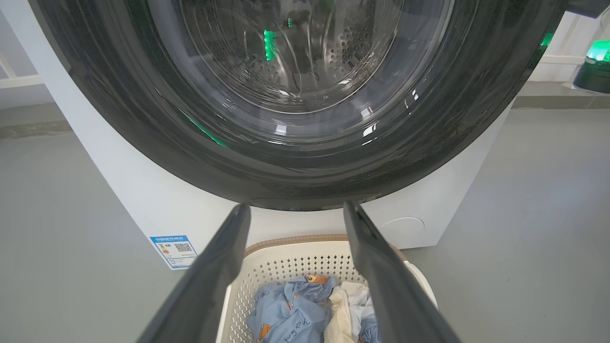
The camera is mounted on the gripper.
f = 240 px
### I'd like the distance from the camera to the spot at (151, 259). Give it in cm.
53.4 cm.

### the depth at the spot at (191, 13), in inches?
The depth is 9.4 in.

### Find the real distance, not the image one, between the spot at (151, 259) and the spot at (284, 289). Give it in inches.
Around 13.4 in, point to point.

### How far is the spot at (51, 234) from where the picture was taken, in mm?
596 mm, roughly.

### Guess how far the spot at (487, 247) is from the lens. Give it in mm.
About 539 mm from the camera.

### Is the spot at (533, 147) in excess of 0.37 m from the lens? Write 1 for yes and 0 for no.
1

